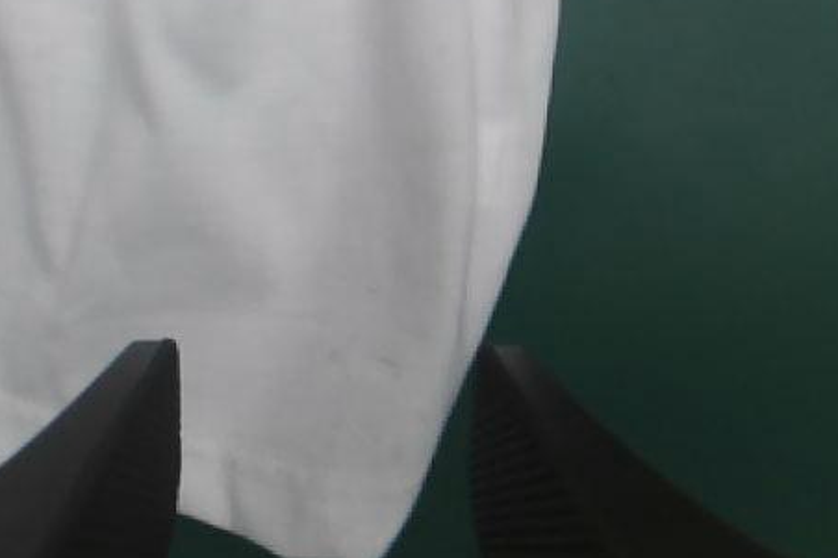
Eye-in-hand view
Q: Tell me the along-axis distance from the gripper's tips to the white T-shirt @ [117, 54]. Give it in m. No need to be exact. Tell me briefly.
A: The approach-axis offset between the TCP and the white T-shirt @ [117, 54] is 0.11 metres.
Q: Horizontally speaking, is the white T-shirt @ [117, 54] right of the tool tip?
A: No.
